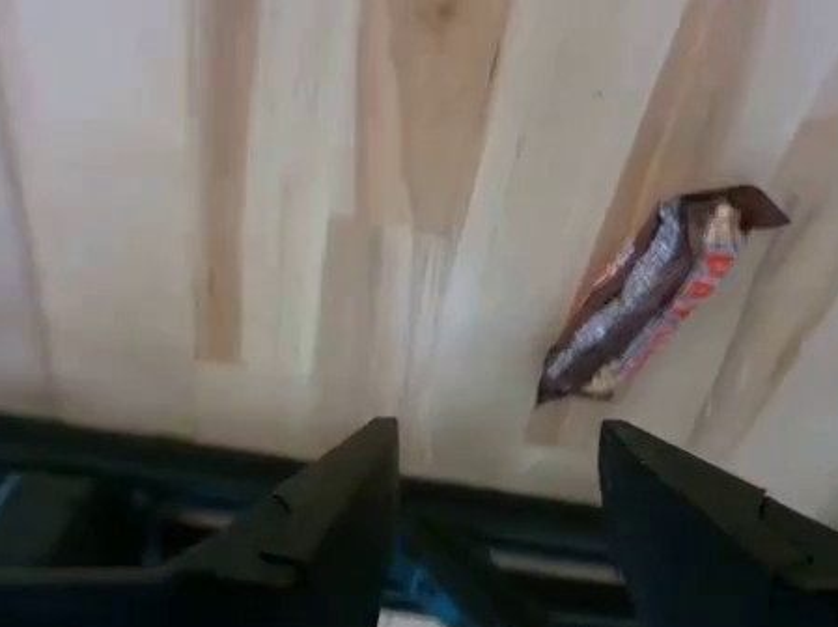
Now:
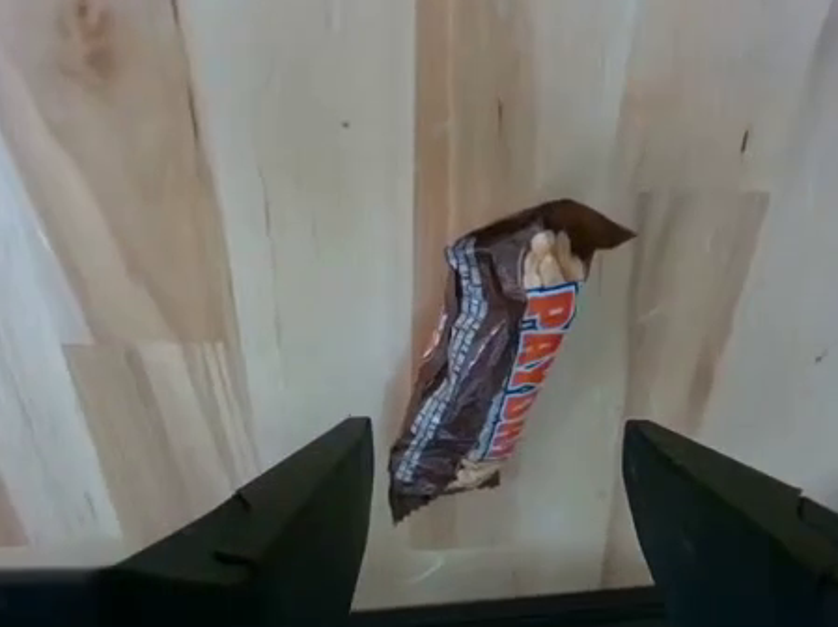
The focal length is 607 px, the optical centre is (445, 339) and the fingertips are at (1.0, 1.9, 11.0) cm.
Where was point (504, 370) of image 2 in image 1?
[667, 303]
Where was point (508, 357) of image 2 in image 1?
[673, 294]
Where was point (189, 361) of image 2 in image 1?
[416, 245]
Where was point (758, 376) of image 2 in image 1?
[835, 358]
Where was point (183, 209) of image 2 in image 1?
[459, 135]
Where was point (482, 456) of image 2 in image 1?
[619, 368]
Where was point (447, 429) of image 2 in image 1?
[607, 339]
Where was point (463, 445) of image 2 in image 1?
[610, 355]
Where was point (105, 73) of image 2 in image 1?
[446, 21]
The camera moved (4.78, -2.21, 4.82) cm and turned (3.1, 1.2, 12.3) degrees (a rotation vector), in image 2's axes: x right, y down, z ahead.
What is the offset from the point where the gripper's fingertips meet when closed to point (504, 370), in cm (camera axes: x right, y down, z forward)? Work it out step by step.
Same point in image 1: (667, 303)
Lens distortion: small
Without the rotation = (667, 303) rotated by (-3.1, -1.2, -12.3) degrees = (643, 291)
Parallax in x = 643 - 504 = 139 px
Pixels from centre = 643 - 445 = 198 px
Depth = (focal length * move right - pixels from centre * move ahead) / parallax = (607 * 4.78 - 198 * 4.82) / 139 = (2901.46 - 954.36) / 139 = 1947.1 / 139 = 14.0 cm
Right of the camera = (x - centre x) * depth / focal length = (504 - 445) * 14.0 / 607 = 1.4 cm
Down from the camera = (y - centre y) * depth / focal length = (370 - 339) * 14.0 / 607 = 0.7 cm
From the fingertips = (right, down, depth) - fingertips = (1.4, 0.7, 14.0) - (1.0, 1.9, 11.0) = (0.4, -1.2, 3.0) cm
Is that point where the fingertips would close? no
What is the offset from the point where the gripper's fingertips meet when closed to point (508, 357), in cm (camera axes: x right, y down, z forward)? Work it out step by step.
Same point in image 1: (673, 294)
Lens distortion: small
Without the rotation = (673, 294) rotated by (-3.1, -1.2, -12.3) degrees = (647, 281)
Parallax in x = 647 - 508 = 139 px
Pixels from centre = 647 - 445 = 202 px
Depth = (focal length * move right - pixels from centre * move ahead) / parallax = (607 * 4.78 - 202 * 4.82) / 139 = (2901.46 - 973.64) / 139 = 1927.82 / 139 = 13.9 cm
Right of the camera = (x - centre x) * depth / focal length = (508 - 445) * 13.9 / 607 = 1.4 cm
Down from the camera = (y - centre y) * depth / focal length = (357 - 339) * 13.9 / 607 = 0.4 cm
From the fingertips = (right, down, depth) - fingertips = (1.4, 0.4, 13.9) - (1.0, 1.9, 11.0) = (0.4, -1.5, 2.9) cm
Is that point where the fingertips would close? no
